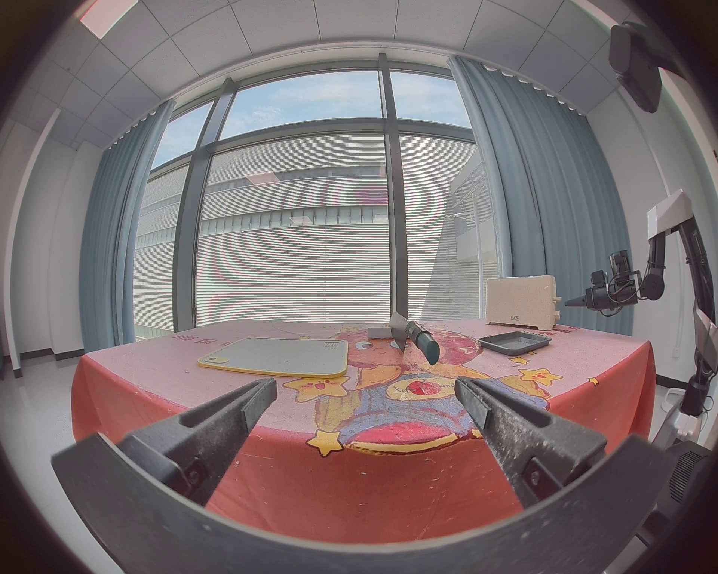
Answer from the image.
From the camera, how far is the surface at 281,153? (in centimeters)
94.4 centimeters
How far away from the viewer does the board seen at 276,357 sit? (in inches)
10.3 inches
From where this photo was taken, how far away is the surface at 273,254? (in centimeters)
94.8 centimeters
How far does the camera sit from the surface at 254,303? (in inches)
37.4 inches
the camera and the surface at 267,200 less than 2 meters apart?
Yes
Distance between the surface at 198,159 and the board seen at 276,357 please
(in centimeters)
137.0 centimeters
